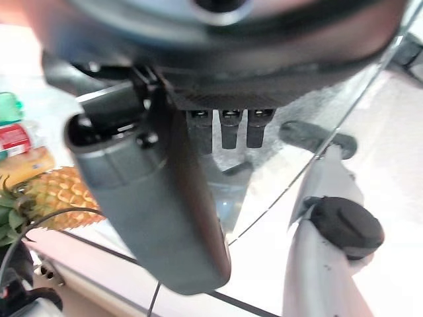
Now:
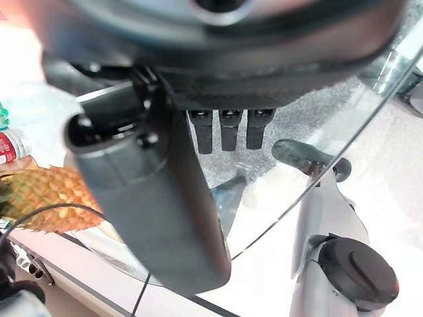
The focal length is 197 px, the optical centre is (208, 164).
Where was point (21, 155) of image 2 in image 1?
[36, 146]
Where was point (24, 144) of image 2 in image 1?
[39, 135]
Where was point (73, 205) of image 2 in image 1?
hidden
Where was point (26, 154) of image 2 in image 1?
[42, 145]
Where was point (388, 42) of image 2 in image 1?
on the gripper
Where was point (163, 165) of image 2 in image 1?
on the gripper
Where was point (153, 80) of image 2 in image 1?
on the gripper
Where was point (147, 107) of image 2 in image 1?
on the gripper
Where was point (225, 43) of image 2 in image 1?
on the gripper
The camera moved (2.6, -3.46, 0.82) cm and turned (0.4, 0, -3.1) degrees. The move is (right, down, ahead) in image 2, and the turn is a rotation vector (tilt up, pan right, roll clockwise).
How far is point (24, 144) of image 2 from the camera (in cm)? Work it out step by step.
Same point in image 1: (39, 135)
Lens distortion: small
With the camera's turn undone = (39, 135) rotated by (-0.4, 0, 3.1) degrees = (41, 127)
Parallax in x = 41 - 24 = 17 px
Pixels from centre = 41 - 208 = -167 px
Depth = (focal length * move right - pixels from centre * move ahead) / parallax = (197 * 2.6 - (-167) * 0.82) / 17 = (512.2 - (-136.94)) / 17 = 649.14 / 17 = 38.2 cm
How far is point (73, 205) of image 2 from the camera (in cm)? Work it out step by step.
Same point in image 1: hidden, so can't triangulate
Depth by eye ~ 23.5 cm
